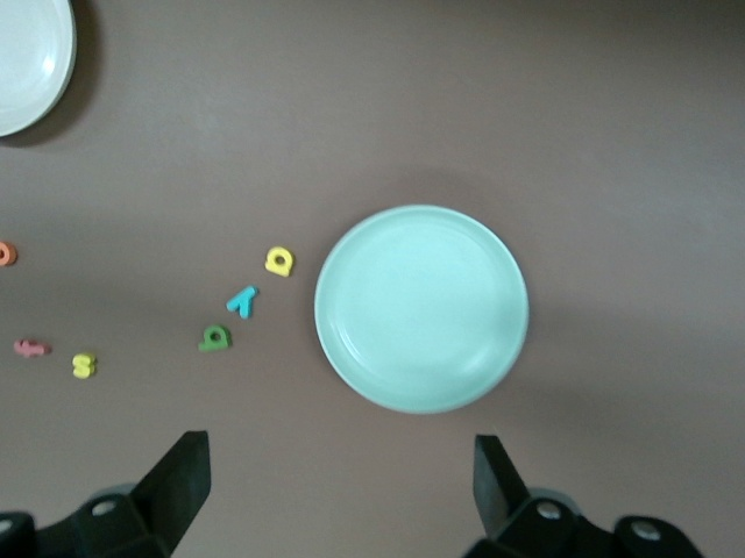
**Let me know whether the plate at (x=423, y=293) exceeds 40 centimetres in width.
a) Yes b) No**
b)

